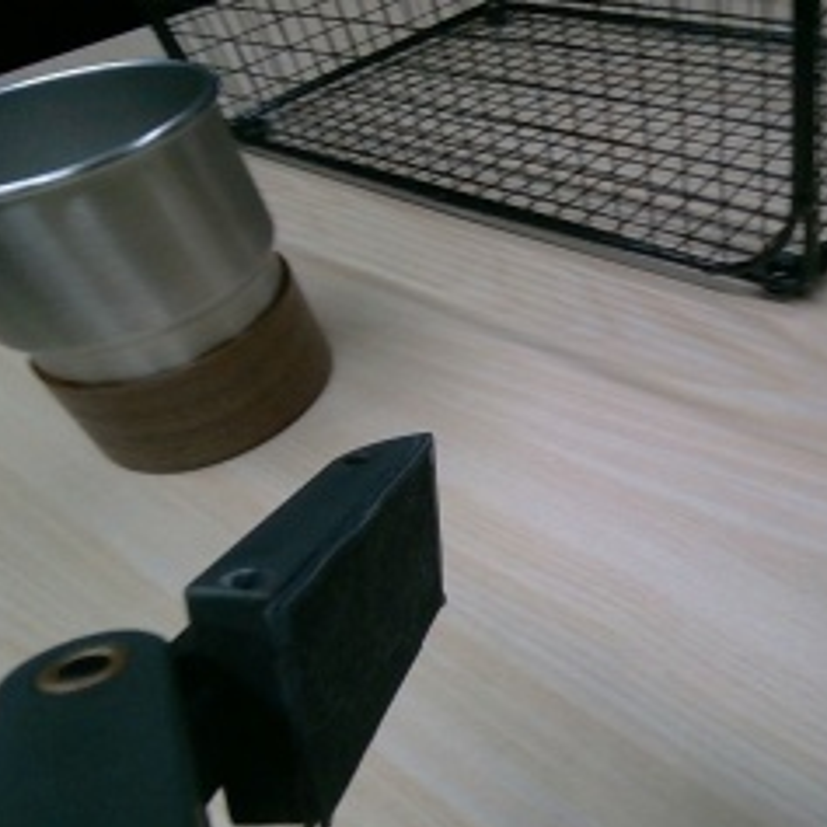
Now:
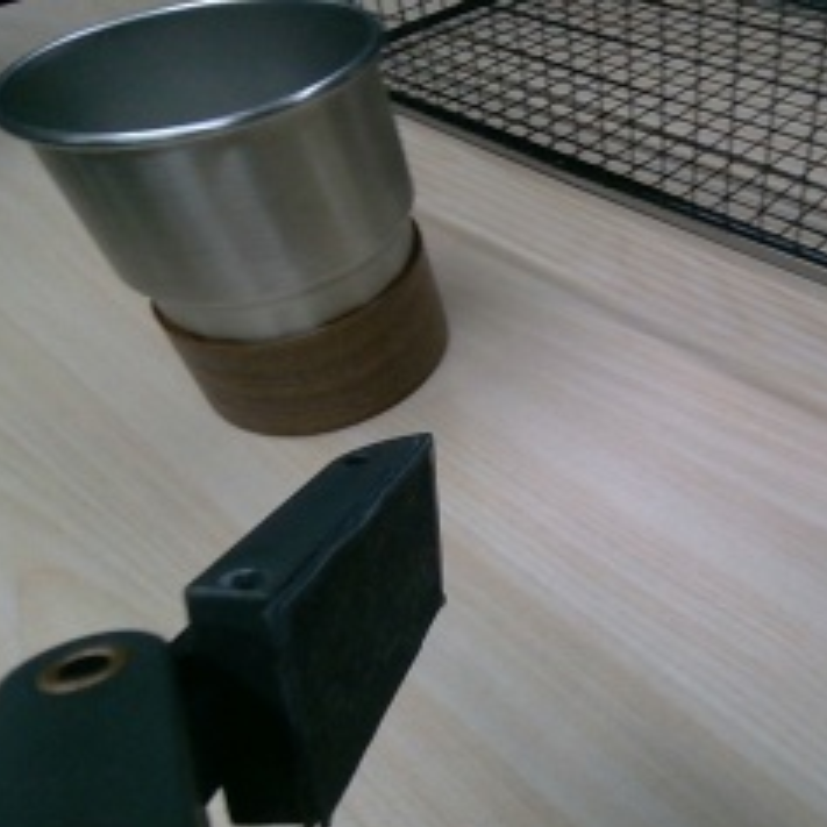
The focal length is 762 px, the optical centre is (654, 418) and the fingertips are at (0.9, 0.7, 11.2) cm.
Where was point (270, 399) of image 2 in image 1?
[151, 437]
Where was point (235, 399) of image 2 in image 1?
[118, 441]
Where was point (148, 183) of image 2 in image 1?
out of view
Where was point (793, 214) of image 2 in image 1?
[651, 219]
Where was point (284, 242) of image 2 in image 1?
[143, 282]
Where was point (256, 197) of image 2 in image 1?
[107, 241]
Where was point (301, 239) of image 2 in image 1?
[160, 277]
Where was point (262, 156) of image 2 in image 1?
[106, 203]
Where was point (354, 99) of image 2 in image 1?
[192, 144]
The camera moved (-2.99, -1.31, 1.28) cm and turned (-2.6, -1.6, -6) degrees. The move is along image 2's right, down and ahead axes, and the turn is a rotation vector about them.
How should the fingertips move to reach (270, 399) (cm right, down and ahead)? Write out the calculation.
Same point in image 1: (151, 437)
Lens distortion: small
Without the rotation = (151, 437) rotated by (2.6, 1.6, 6) degrees = (183, 352)
Parallax in x = 183 - 270 = -87 px
Pixels from centre = 183 - 654 = -471 px
Depth = (focal length · move right - pixels from centre · move ahead) / parallax = (762 · (-2.99) - (-471) · 1.28) / (-87) = (-2278.38 - (-602.88)) / (-87) = -1675.5 / (-87) = 19.3 cm
Right of the camera = (x - centre x) · depth / focal length = (270 - 654) · 19.3 / 762 = -9.7 cm
Down from the camera = (y - centre y) · depth / focal length = (399 - 418) · 19.3 / 762 = -0.5 cm
Offset = (right, down, depth) - fingertips = (-9.7, -0.5, 19.3) - (0.9, 0.7, 11.2) = (-10.6, -1.2, 8.1) cm
Between the fingers? no
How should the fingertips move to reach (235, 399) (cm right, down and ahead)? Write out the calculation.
Same point in image 1: (118, 441)
Lens distortion: small
Without the rotation = (118, 441) rotated by (2.6, 1.6, 6) degrees = (151, 352)
Parallax in x = 151 - 235 = -84 px
Pixels from centre = 151 - 654 = -503 px
Depth = (focal length · move right - pixels from centre · move ahead) / parallax = (762 · (-2.99) - (-503) · 1.28) / (-84) = (-2278.38 - (-643.84)) / (-84) = -1634.54 / (-84) = 19.5 cm
Right of the camera = (x - centre x) · depth / focal length = (235 - 654) · 19.5 / 762 = -10.7 cm
Down from the camera = (y - centre y) · depth / focal length = (399 - 418) · 19.5 / 762 = -0.5 cm
Offset = (right, down, depth) - fingertips = (-10.7, -0.5, 19.5) - (0.9, 0.7, 11.2) = (-11.6, -1.2, 8.3) cm
Between the fingers? no
